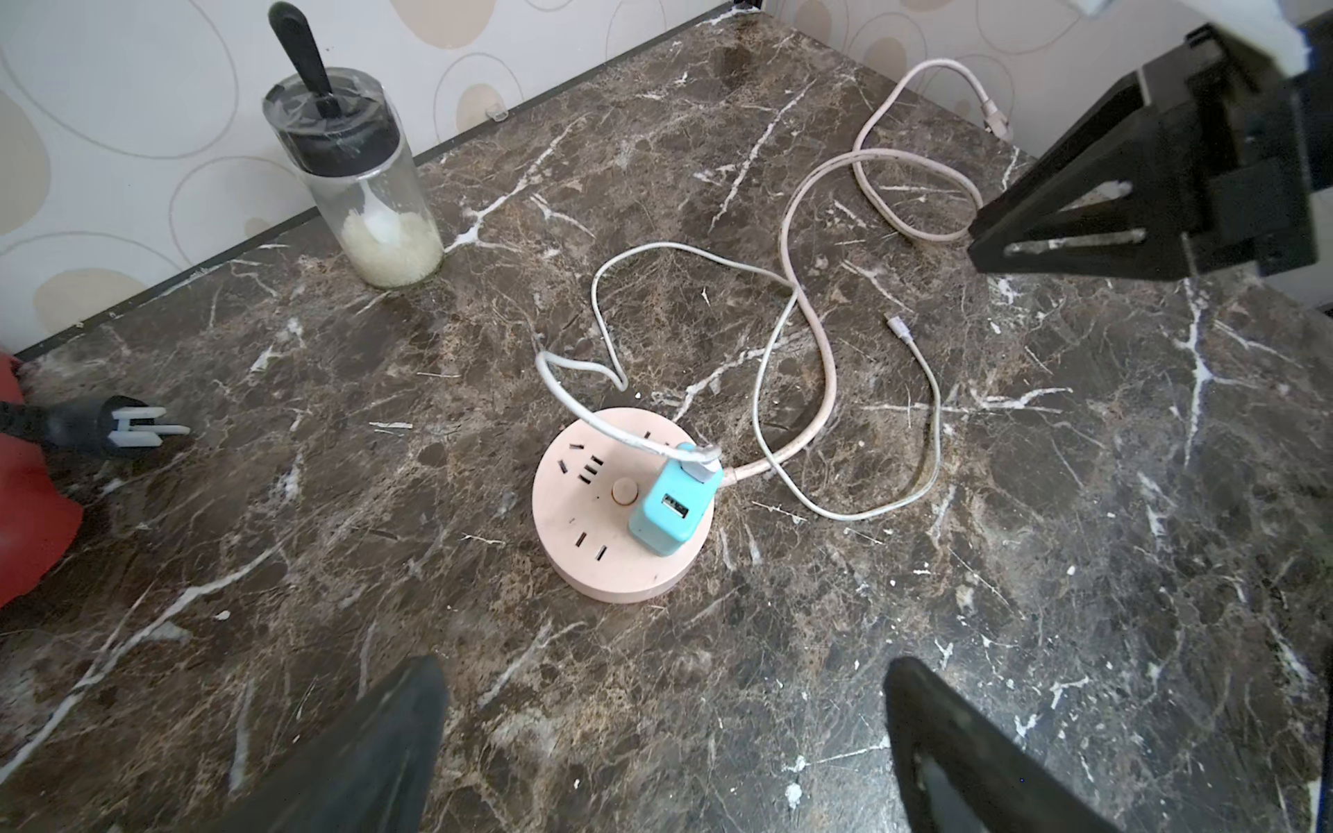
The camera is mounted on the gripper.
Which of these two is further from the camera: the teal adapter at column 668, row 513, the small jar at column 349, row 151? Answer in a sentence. Of the teal adapter at column 668, row 513 and the small jar at column 349, row 151, the one sitting further away is the small jar.
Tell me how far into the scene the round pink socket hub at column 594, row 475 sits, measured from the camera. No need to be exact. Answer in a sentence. The distance between the lens and the round pink socket hub at column 594, row 475 is 10 inches.
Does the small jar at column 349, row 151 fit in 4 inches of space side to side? yes
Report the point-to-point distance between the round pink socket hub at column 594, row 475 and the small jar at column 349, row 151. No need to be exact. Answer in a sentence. Measured in 3D, the distance from the round pink socket hub at column 594, row 475 to the small jar at column 349, row 151 is 9 inches.
